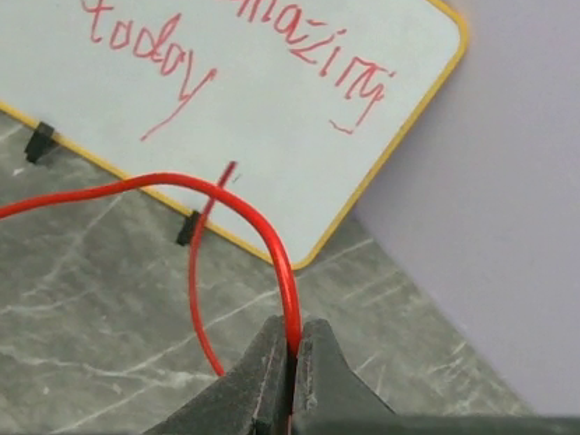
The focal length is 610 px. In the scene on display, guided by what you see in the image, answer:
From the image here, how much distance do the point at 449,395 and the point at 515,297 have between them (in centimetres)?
13.1

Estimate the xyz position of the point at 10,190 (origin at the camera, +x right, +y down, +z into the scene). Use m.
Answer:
(-0.242, -0.022, 0.542)

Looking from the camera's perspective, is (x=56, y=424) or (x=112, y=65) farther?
(x=112, y=65)

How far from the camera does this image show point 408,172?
24.55 inches

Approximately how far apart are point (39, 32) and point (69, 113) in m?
0.07

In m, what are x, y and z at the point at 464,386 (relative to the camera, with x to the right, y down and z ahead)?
(0.197, 0.191, 0.663)

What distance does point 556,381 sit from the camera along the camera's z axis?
646 mm

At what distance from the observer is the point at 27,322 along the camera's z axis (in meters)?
0.50

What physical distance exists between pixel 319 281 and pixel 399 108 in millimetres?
205

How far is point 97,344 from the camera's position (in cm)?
51.7

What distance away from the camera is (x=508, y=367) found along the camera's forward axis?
68.3 cm

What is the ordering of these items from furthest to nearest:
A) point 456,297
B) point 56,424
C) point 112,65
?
1. point 456,297
2. point 112,65
3. point 56,424

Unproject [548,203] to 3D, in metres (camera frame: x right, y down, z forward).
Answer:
(0.236, -0.013, 0.542)

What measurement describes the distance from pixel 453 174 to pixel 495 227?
0.223 ft

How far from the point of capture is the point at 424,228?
0.65 metres

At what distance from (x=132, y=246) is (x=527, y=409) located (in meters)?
0.49

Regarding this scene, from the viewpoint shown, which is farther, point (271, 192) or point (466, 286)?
point (466, 286)

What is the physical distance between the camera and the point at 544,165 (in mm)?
526

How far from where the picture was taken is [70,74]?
533 millimetres

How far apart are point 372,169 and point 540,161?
148 mm

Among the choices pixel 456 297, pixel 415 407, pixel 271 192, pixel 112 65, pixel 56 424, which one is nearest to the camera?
pixel 56 424

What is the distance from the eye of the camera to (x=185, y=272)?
579 mm
